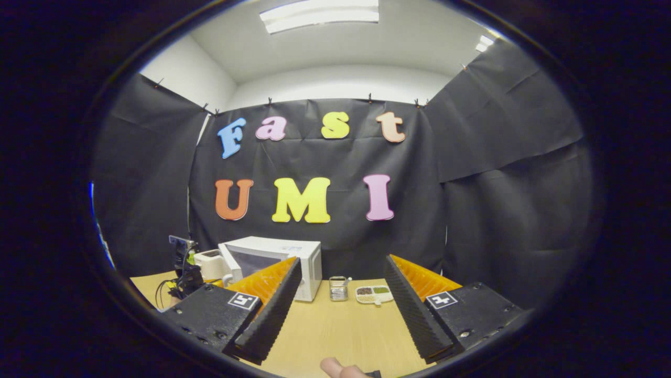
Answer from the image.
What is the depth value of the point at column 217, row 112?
1077 millimetres
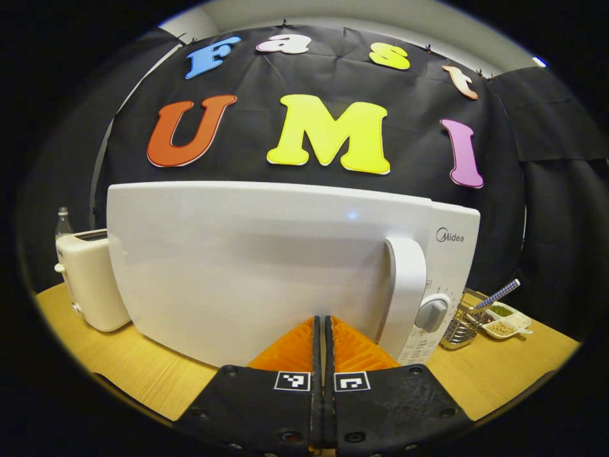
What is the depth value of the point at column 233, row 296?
141 millimetres
